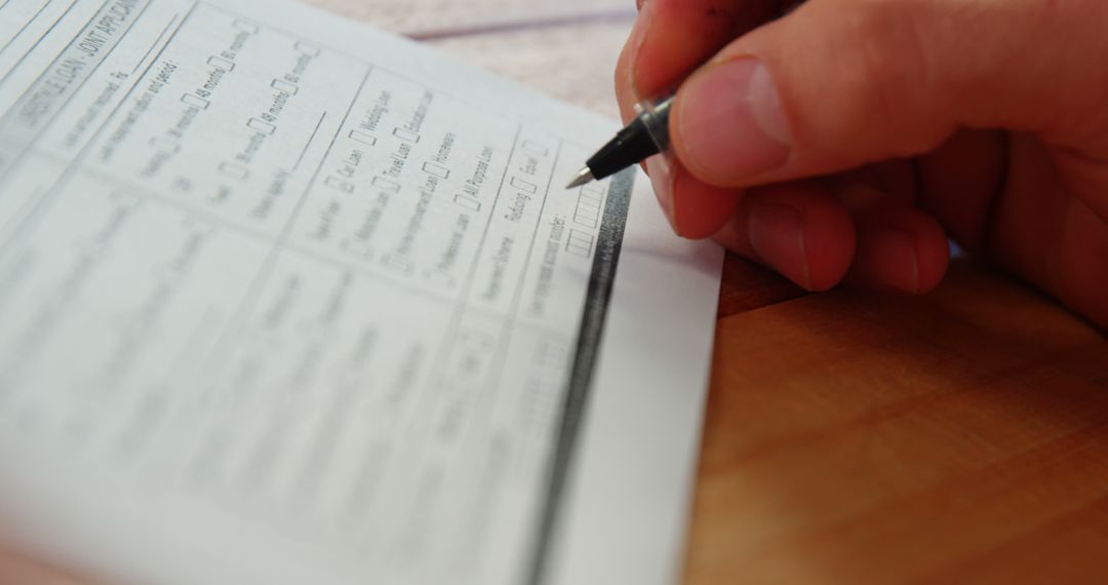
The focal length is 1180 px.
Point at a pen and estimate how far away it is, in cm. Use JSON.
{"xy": [629, 144], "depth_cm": 16.3}
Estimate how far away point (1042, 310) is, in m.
0.184
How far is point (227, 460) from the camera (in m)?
0.125
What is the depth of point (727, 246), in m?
0.176
